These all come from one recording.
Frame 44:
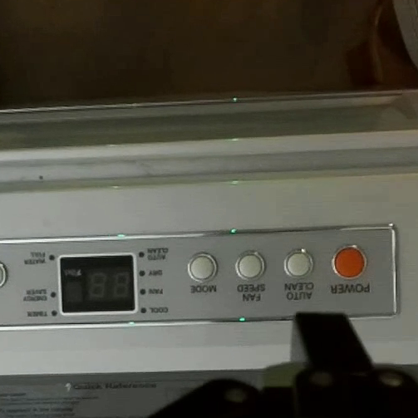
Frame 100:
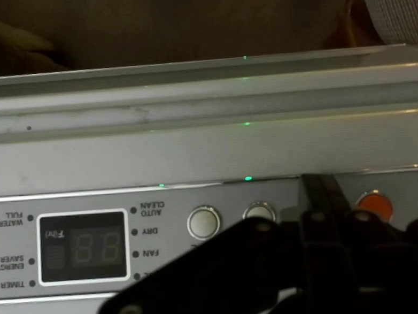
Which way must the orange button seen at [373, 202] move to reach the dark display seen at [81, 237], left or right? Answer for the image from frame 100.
left
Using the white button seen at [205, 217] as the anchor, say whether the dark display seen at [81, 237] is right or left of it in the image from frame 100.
left
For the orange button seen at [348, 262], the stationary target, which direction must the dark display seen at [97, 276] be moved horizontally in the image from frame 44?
right
